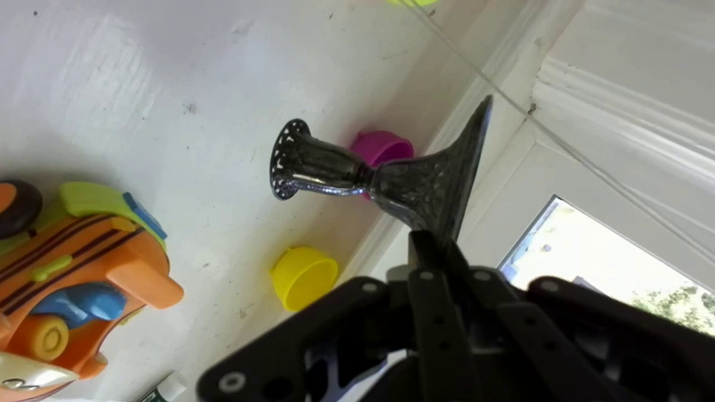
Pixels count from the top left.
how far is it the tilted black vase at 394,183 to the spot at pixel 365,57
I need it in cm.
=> ~15.9 centimetres.
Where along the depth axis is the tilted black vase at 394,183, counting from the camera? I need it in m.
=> ~0.178 metres.
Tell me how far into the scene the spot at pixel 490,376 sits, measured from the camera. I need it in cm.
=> ~8.8 centimetres.
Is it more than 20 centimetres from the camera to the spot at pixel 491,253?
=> Yes.
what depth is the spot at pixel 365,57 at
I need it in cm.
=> ~30.2 centimetres.
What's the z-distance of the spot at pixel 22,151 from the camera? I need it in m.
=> ~0.187 metres.
